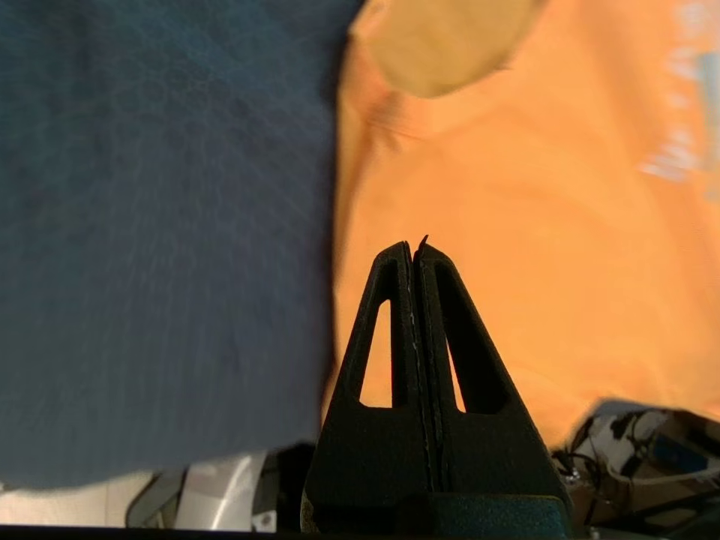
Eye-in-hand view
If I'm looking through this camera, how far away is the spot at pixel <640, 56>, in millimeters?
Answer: Somewhere near 231 mm.
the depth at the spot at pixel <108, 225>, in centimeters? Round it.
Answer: Somewhere near 16 cm.
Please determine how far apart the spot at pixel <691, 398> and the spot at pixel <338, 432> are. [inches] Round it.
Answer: 17 in or so.
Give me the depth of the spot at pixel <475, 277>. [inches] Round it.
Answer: The spot at pixel <475, 277> sits about 9 in away.
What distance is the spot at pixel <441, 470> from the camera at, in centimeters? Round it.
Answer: The spot at pixel <441, 470> sits about 7 cm away.
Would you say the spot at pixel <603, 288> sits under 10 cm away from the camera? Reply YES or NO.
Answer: NO
